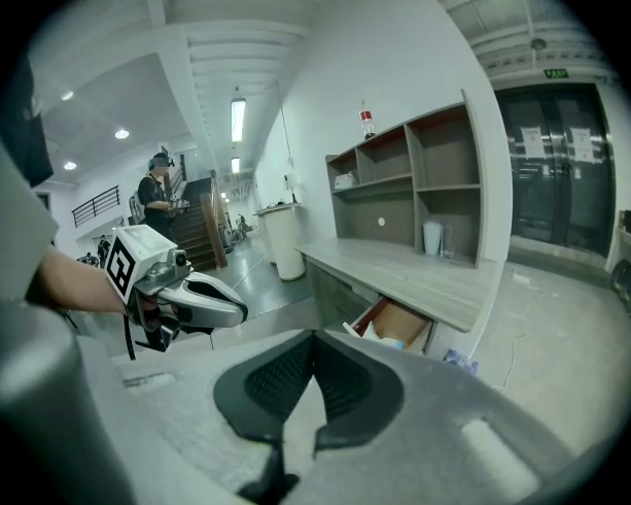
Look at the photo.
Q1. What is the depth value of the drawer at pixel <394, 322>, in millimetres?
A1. Approx. 460 mm

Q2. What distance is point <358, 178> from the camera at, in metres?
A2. Approx. 0.950 m

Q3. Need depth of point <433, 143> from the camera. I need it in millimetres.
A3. Approx. 495 mm

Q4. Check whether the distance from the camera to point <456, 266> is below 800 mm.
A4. Yes

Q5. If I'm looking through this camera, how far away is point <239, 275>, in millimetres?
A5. Approx. 1974 mm

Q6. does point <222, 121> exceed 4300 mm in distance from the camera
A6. No

